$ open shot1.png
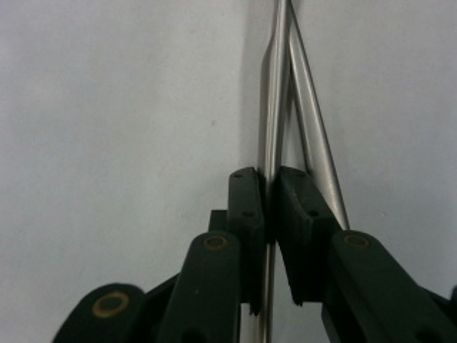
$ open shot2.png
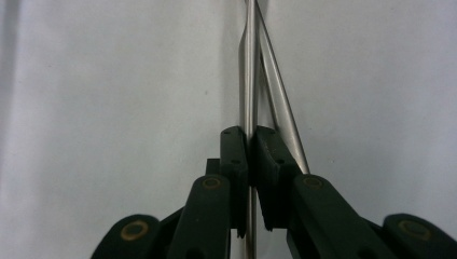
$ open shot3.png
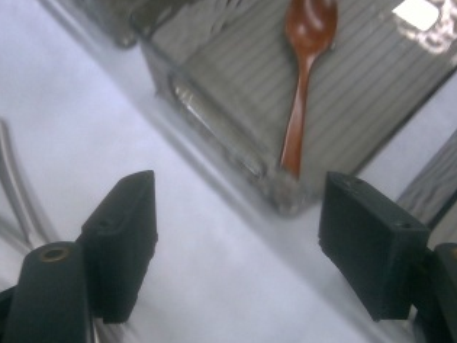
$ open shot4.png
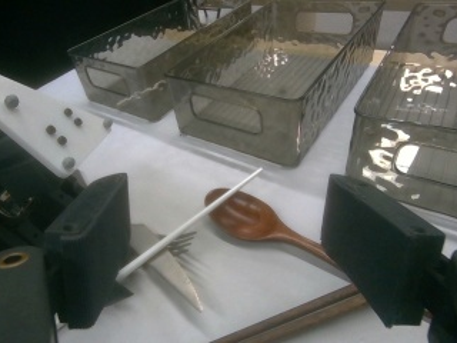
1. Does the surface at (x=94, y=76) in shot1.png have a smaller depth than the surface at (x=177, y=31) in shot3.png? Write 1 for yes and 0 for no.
1
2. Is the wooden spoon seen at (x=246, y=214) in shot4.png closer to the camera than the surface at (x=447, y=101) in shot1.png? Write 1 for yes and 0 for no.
0
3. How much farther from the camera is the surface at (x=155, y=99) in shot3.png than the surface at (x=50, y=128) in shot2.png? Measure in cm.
13 cm
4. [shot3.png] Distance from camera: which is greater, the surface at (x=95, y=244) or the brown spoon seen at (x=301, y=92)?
The brown spoon seen at (x=301, y=92)
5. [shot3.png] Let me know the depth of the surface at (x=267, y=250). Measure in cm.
Roughly 22 cm
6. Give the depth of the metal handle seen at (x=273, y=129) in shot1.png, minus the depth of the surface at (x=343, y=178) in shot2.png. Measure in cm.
-2 cm
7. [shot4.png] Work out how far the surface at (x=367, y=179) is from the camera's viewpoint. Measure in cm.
Roughly 27 cm
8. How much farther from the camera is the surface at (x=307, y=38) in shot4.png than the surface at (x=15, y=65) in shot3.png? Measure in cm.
22 cm
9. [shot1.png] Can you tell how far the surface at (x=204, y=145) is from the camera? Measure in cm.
Roughly 11 cm
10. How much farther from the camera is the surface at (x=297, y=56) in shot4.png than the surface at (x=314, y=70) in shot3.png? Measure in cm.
23 cm
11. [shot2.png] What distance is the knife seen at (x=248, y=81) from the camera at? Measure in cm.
Roughly 9 cm
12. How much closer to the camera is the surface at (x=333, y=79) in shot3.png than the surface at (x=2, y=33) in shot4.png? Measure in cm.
31 cm
